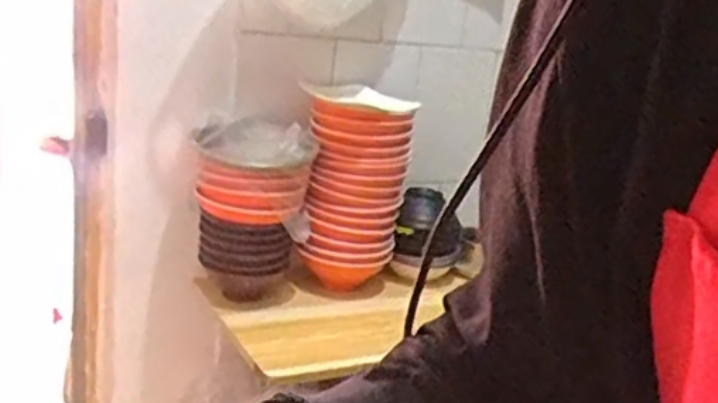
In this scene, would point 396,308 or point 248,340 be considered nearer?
point 248,340

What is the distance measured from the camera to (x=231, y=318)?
1499mm

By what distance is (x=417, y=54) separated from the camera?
181.9 cm

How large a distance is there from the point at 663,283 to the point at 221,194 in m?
1.258

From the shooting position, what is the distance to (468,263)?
1.838 meters

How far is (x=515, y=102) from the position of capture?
0.293 meters

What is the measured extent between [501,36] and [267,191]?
74.3 cm

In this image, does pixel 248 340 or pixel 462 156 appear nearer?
pixel 248 340

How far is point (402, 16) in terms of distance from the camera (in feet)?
5.873

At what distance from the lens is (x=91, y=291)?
5.671ft

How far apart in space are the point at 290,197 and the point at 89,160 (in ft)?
1.399

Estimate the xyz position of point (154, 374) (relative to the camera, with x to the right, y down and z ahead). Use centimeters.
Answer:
(-47.3, 40.0, 186.3)

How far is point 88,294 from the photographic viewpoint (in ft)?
5.716

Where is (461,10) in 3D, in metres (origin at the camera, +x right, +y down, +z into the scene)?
(0.232, -0.429, 1.854)

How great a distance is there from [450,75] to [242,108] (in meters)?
0.513

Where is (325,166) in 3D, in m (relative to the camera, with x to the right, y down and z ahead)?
(-0.064, -0.067, 1.574)

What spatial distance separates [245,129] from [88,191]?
0.368 m

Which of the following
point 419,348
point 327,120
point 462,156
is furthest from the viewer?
point 462,156

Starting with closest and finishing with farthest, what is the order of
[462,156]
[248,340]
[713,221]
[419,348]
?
[713,221] < [419,348] < [248,340] < [462,156]

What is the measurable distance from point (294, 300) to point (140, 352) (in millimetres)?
444

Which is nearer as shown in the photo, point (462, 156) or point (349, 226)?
point (349, 226)

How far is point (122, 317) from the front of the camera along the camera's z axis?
174.9 centimetres

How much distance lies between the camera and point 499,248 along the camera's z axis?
1.232 feet
